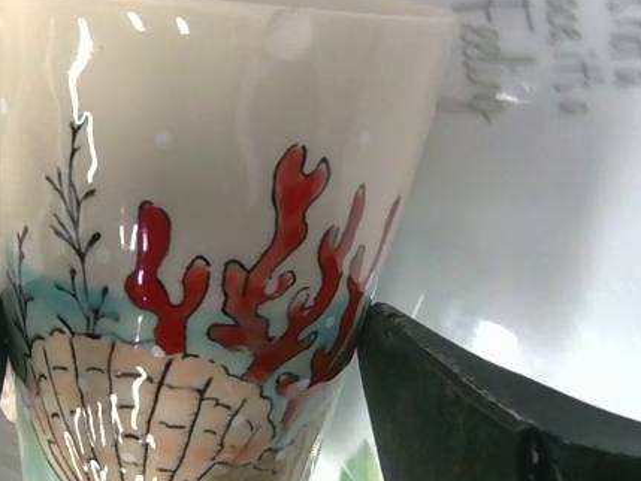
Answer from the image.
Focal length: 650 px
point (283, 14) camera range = 0.09 meters.
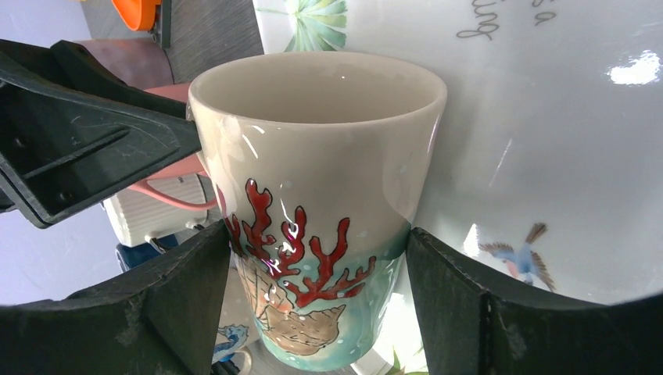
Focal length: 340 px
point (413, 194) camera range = 0.12 meters.
